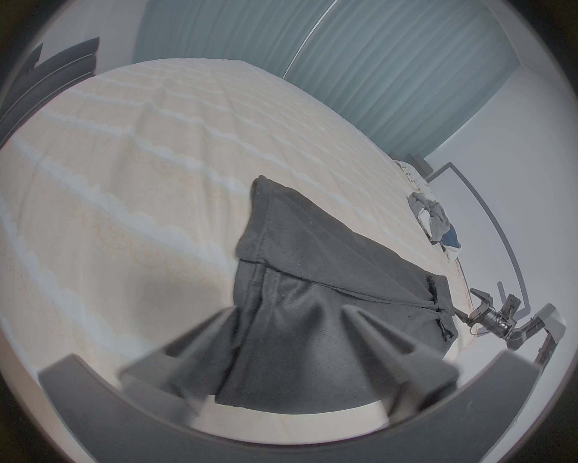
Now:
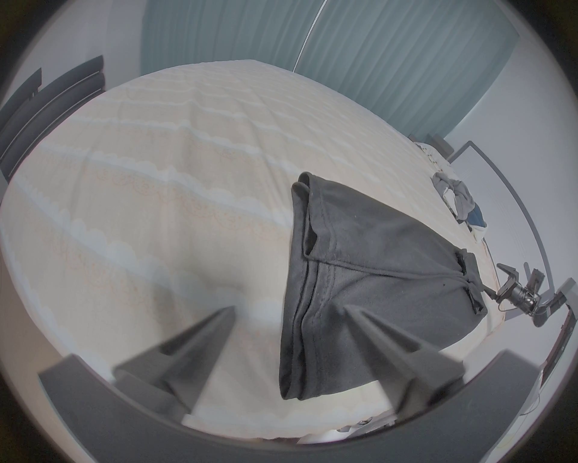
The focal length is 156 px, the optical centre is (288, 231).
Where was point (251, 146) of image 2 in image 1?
[195, 159]
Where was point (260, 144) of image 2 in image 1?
[207, 156]
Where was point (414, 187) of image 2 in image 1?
[388, 207]
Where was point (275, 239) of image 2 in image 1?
[192, 282]
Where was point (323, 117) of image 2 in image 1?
[297, 128]
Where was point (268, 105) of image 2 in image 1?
[235, 110]
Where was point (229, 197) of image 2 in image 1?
[149, 225]
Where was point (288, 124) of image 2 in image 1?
[251, 132]
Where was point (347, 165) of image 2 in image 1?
[311, 184]
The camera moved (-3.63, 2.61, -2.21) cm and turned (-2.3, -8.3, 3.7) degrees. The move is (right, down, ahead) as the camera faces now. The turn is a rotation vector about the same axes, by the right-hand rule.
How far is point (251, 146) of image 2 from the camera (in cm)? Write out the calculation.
Match in image 1: (195, 159)
Lens distortion: too large to triangulate
Depth by eye ≈ 16.9 cm
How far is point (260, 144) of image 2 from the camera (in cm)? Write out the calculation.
Match in image 1: (207, 156)
Lens distortion: too large to triangulate
Depth by eye ≈ 17.9 cm
